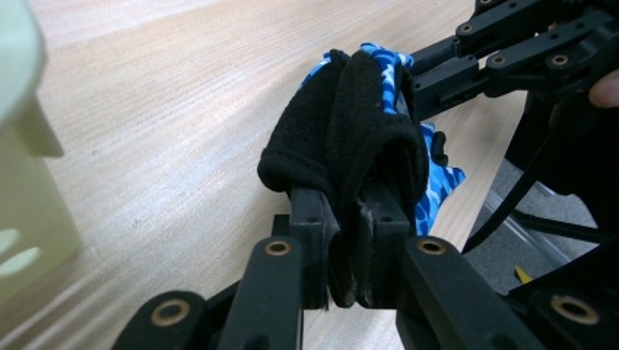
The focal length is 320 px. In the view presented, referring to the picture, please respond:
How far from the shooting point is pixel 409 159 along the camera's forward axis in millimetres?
87

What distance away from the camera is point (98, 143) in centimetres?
11.7

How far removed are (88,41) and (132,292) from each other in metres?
0.109

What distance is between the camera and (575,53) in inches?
5.03

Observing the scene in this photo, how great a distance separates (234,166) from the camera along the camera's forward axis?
0.135 m

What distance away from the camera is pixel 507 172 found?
1.390 meters

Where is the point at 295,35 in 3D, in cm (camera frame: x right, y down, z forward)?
(-0.9, -8.5, 19.3)

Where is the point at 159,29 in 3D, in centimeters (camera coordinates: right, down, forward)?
(-7.4, -7.1, 15.5)

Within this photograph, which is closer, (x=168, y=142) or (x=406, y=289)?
(x=406, y=289)

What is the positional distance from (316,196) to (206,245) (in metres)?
0.052

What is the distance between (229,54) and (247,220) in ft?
0.300

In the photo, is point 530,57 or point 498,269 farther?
point 498,269

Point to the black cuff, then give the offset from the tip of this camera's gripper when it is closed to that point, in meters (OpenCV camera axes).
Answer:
(343,137), offset (0.001, -0.019, -0.018)

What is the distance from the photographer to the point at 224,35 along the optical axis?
0.556 ft

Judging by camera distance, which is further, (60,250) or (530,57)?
(530,57)

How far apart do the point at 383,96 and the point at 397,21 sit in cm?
19.1

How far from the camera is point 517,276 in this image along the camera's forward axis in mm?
1111

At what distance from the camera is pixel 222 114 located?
0.145m
